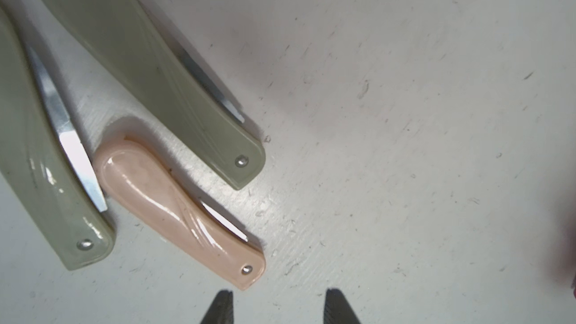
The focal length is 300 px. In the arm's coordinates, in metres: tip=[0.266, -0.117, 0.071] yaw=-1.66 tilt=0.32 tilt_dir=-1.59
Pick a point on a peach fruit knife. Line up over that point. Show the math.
Peach fruit knife: pixel (182, 211)
Going straight down, the gripper lands at: (220, 187)
Offset right in the image ≈ -0.019 m
Offset up in the image ≈ -0.003 m
Image right, in the arm's axes = (cos(yaw), sin(yaw)) = (cos(-1.66), sin(-1.66)) = (-0.089, -0.996)
Image up, in the arm's axes = (-sin(yaw), cos(yaw)) = (0.996, -0.089)
Move = offset right × image right + offset up × image up = -0.019 × (-0.089, -0.996) + (-0.003) × (0.996, -0.089) = (-0.001, 0.019) m
Goal = tip + move = (0.266, -0.117) + (-0.001, 0.019) = (0.265, -0.098) m
Length of the move = √((-0.001)² + 0.019²) = 0.019 m
Lined up before the move (within 0.02 m)? 0.019 < 0.02, so yes
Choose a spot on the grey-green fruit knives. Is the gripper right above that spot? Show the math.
Grey-green fruit knives: pixel (10, 128)
Going straight down, the gripper lands at: (220, 187)
Offset right in the image ≈ -0.069 m
Offset up in the image ≈ 0.042 m
Image right, in the arm's axes = (cos(yaw), sin(yaw)) = (cos(-1.66), sin(-1.66)) = (-0.089, -0.996)
Image up, in the arm's axes = (-sin(yaw), cos(yaw)) = (0.996, -0.089)
Move = offset right × image right + offset up × image up = -0.069 × (-0.089, -0.996) + 0.042 × (0.996, -0.089) = (0.048, 0.065) m
Goal = tip + move = (0.266, -0.117) + (0.048, 0.065) = (0.314, -0.052) m
Length of the move = √(0.048² + 0.065²) = 0.081 m
Lined up (within 0.02 m)? 0.081 ≥ 0.02, so no
